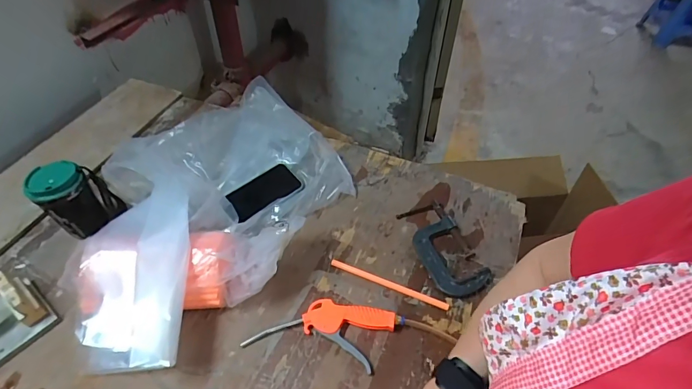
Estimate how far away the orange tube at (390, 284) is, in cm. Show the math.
Edge pixels: (331, 262), (449, 308)
True size: about 21.2 cm
Size in the image = sqrt((449 - 331)^2 + (308 - 262)^2) = 127 px
Focal length: about 400 px
Distance = focal length * true size / size in the image = 400 * 21.2 / 127 = 66.8 cm
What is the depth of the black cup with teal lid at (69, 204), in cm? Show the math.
Edge pixels: (38, 166), (106, 224)
True size: about 16.0 cm
Size in the image = sqrt((106 - 38)^2 + (224 - 166)^2) = 89 px
Distance = focal length * true size / size in the image = 400 * 16.0 / 89 = 71.9 cm
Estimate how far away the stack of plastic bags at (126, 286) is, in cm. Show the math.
Edge pixels: (158, 175), (157, 369)
True size: about 30.3 cm
Size in the image = sqrt((158 - 157)^2 + (369 - 175)^2) = 194 px
Distance = focal length * true size / size in the image = 400 * 30.3 / 194 = 62.5 cm
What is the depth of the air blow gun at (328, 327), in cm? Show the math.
Edge pixels: (240, 344), (373, 372)
True size: about 20.8 cm
Size in the image = sqrt((373 - 240)^2 + (372 - 344)^2) = 136 px
Distance = focal length * true size / size in the image = 400 * 20.8 / 136 = 61.2 cm
